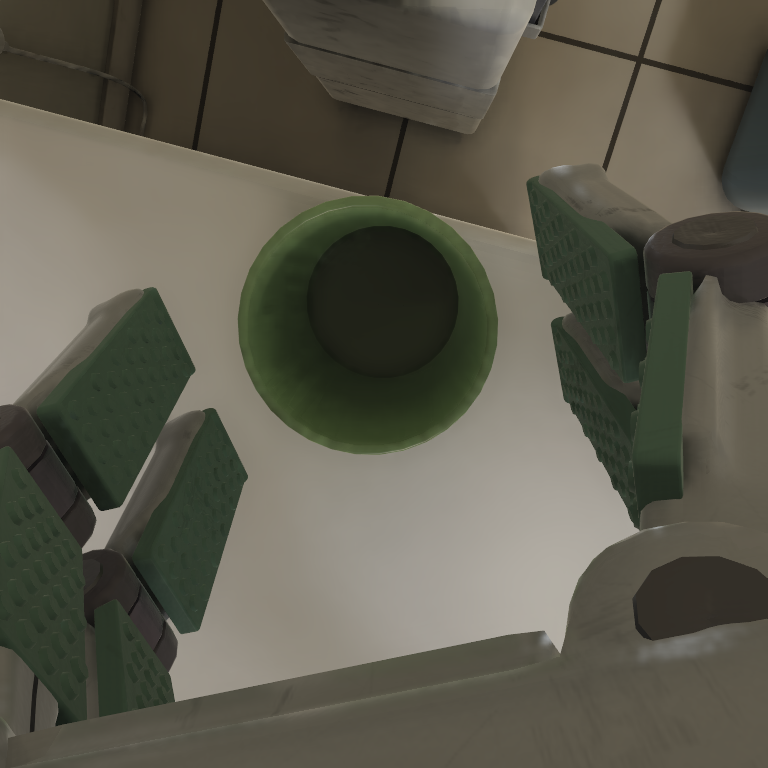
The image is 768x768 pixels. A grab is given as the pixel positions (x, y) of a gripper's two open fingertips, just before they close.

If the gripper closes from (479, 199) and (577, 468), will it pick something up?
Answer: No

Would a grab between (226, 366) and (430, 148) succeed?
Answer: Yes

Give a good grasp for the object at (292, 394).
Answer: [[254, 235], [500, 377]]

